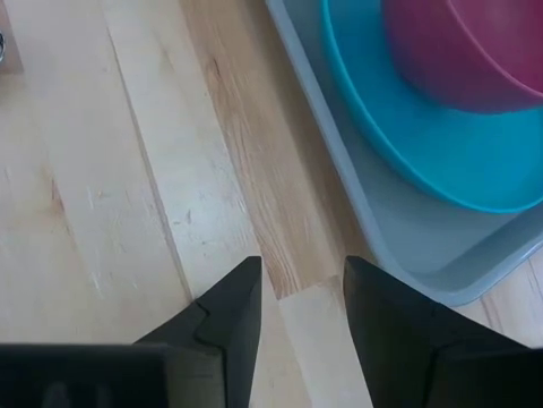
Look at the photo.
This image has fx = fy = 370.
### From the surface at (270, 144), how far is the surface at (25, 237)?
138 millimeters

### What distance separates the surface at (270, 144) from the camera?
227 millimeters

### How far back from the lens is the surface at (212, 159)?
209 millimeters

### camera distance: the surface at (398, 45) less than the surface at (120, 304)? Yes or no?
no

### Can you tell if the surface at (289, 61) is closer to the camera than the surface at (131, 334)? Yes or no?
no

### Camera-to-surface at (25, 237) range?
164 millimeters

